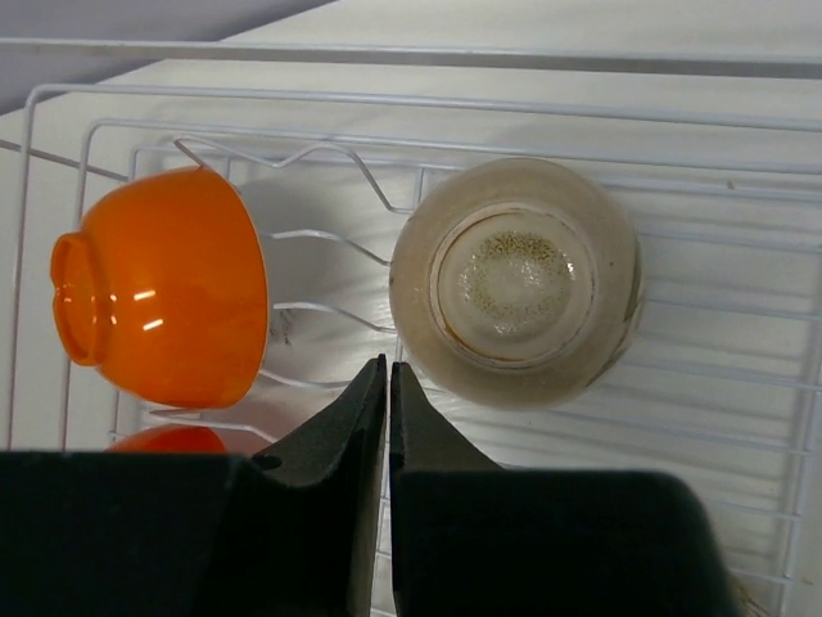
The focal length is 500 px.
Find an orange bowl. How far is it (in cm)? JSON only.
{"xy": [161, 292], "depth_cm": 19.4}
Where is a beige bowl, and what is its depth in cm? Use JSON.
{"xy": [518, 262], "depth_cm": 18.0}
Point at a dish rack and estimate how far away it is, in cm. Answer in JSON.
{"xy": [709, 401], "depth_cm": 24.6}
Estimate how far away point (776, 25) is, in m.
0.231
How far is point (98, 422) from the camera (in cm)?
32.8
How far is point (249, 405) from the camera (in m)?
0.304
